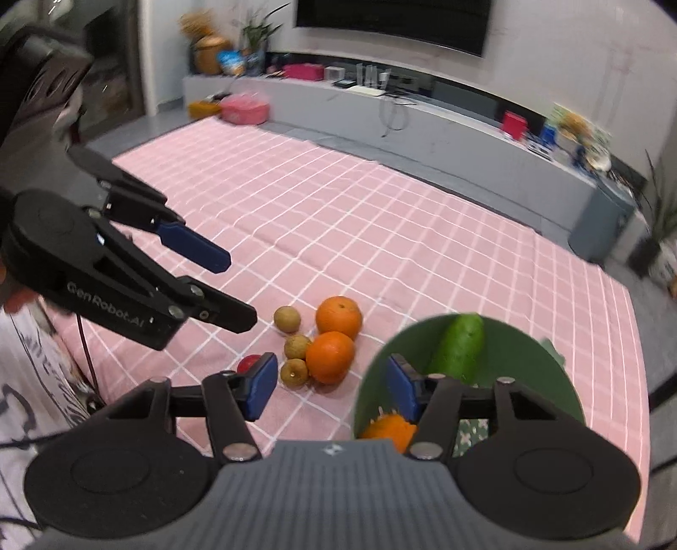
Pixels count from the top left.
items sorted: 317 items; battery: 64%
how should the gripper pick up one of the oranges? gently, around its sides
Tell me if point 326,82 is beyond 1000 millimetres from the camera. Yes
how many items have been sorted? 317 items have been sorted.
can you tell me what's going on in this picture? black grippers with blue pads are over a table with a pink checked cloth, where some fruit lies beside a green bowl holding a long green item and something orange.
